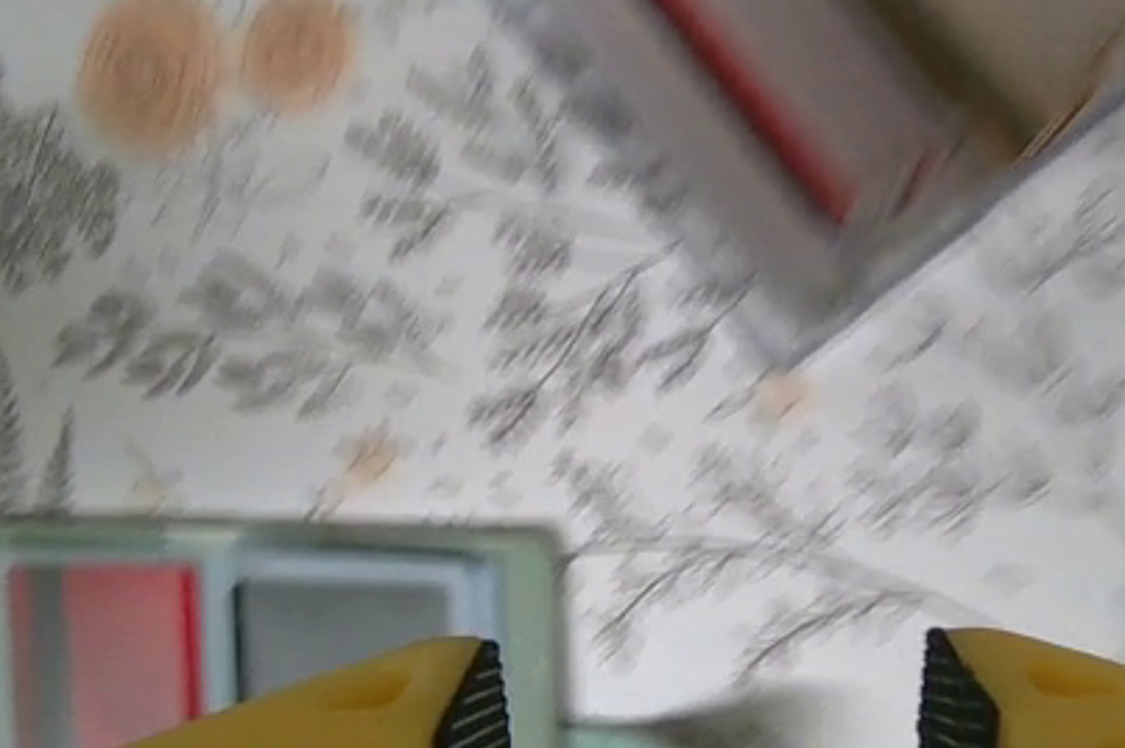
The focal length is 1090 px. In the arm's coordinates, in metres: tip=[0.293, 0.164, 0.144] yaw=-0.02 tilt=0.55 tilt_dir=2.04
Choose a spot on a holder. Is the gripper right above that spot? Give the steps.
Holder: at (261, 632)
Going straight down, the gripper lands at: (886, 465)
Offset right in the image ≈ -0.146 m
Offset up in the image ≈ -0.042 m
Image right, in the arm's axes = (cos(yaw), sin(yaw)) = (cos(-0.02), sin(-0.02)) = (1.000, -0.020)
Image up, in the arm's axes = (-sin(yaw), cos(yaw)) = (0.020, 1.000)
Move = offset right · image right + offset up · image up = -0.146 · (1.000, -0.020) + (-0.042) · (0.020, 1.000) = (-0.147, -0.039) m
New position = tip + move = (0.293, 0.164) + (-0.147, -0.039) = (0.146, 0.125) m
Length of the move = √((-0.147)² + (-0.039)²) = 0.152 m
Lined up (within 0.02 m)? 0.152 ≥ 0.02, so no
